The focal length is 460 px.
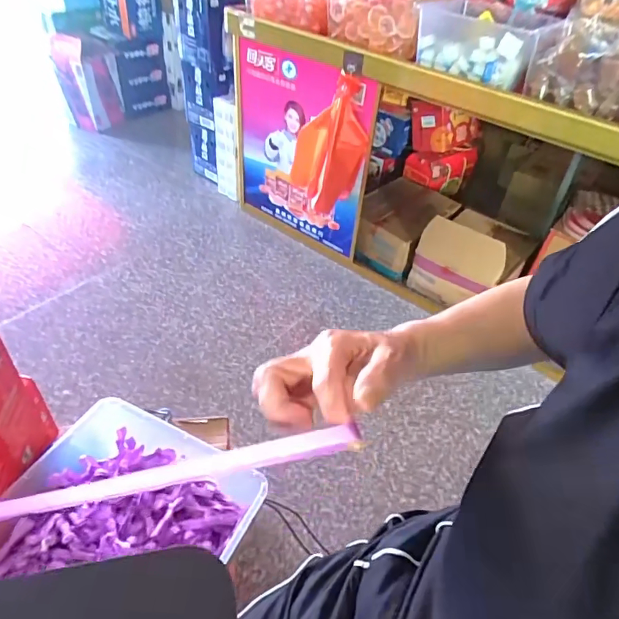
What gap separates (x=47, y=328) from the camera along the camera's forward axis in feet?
4.64

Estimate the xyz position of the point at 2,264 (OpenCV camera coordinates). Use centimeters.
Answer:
(-106.9, -16.2, 164.1)

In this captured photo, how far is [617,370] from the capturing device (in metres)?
0.21

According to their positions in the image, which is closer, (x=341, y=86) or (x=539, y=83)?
(x=539, y=83)

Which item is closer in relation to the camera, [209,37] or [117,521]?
[117,521]

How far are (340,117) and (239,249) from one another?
660 mm

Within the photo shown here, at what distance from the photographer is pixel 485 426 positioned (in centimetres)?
123.1

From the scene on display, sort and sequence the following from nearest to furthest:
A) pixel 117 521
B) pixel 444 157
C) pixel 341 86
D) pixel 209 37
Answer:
pixel 117 521 → pixel 341 86 → pixel 209 37 → pixel 444 157

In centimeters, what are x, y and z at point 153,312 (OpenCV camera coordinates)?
(-48.9, 0.5, 146.9)

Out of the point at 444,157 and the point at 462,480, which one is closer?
the point at 462,480

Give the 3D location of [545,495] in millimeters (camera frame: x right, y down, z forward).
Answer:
(116, 90, 228)

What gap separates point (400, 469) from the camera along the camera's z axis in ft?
3.72

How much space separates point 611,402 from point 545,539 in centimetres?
7.2

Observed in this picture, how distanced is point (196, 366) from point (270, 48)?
1016mm

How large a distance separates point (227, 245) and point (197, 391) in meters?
0.69

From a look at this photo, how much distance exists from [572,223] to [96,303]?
1.55 m

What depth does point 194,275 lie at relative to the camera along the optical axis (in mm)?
1622

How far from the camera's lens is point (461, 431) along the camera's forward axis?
1.22 metres

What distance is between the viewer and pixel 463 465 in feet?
3.81

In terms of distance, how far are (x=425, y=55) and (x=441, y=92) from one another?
147 mm

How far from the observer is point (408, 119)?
2.03 meters

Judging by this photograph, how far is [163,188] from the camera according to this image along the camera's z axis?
2062 millimetres

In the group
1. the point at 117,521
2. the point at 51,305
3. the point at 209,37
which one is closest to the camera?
the point at 117,521
